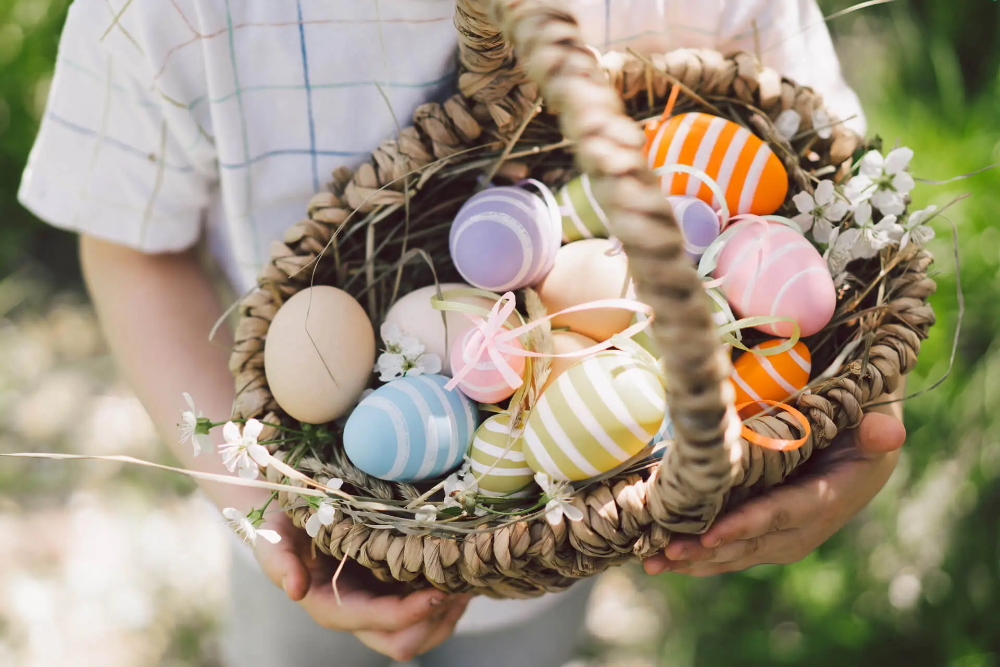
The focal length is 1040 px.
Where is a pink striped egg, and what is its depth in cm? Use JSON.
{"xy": [776, 278], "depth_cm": 42.8}
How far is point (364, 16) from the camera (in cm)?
43.7
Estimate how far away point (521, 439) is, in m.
0.423
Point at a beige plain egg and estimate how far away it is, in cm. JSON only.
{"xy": [319, 354], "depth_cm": 42.9}
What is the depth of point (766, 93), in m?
0.447
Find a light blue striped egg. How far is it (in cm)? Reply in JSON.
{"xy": [410, 429], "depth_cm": 41.6}
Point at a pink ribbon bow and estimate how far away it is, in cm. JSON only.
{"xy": [501, 336], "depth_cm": 41.7}
